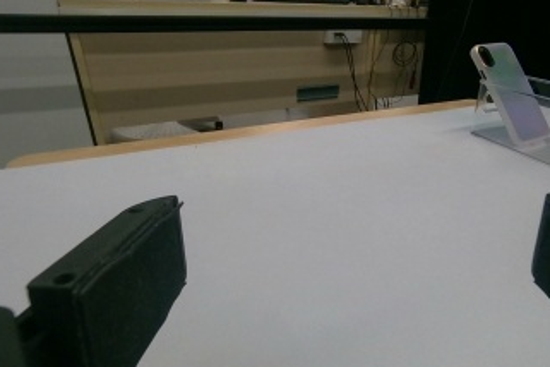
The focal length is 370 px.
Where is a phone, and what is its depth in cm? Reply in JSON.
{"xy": [494, 59], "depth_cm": 49.1}
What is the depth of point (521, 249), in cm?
27.9
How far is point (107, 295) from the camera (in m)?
0.06
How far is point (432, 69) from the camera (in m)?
1.55
